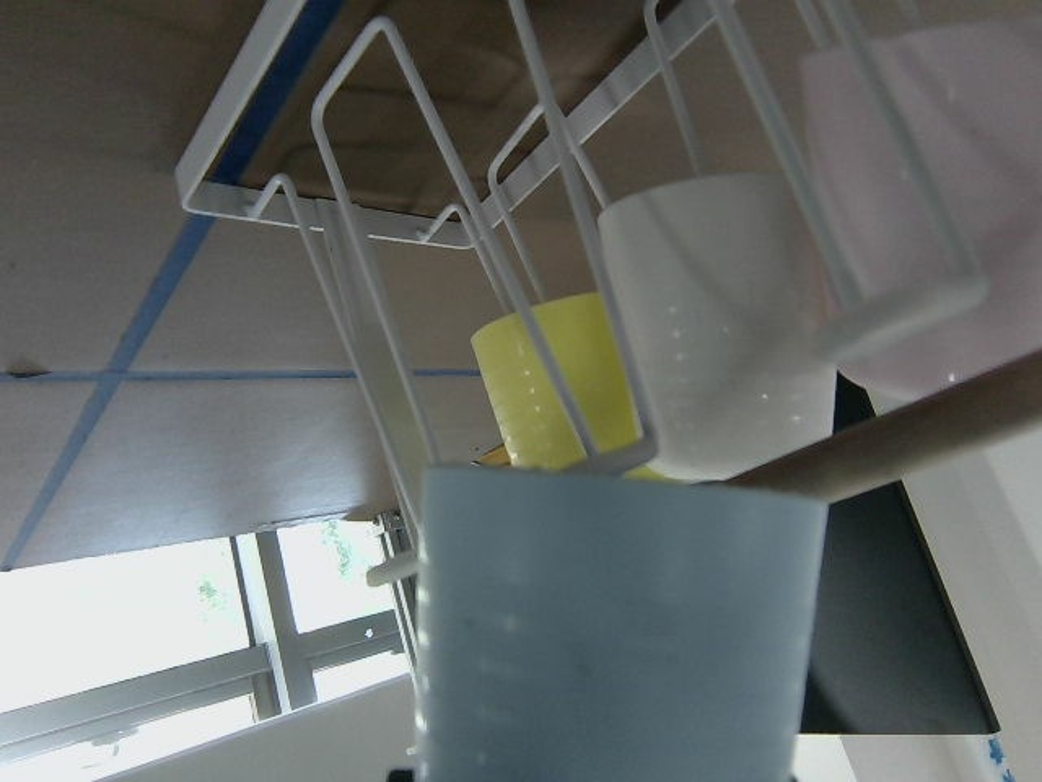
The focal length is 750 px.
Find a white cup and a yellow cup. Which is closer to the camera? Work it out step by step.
White cup: pixel (616, 626), depth ≈ 8.7 cm
Yellow cup: pixel (541, 440), depth ≈ 26.5 cm
Depths: 8.7 < 26.5
Closer to the camera: white cup
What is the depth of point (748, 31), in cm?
28.6
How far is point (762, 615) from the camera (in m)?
0.093
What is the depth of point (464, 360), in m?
0.521
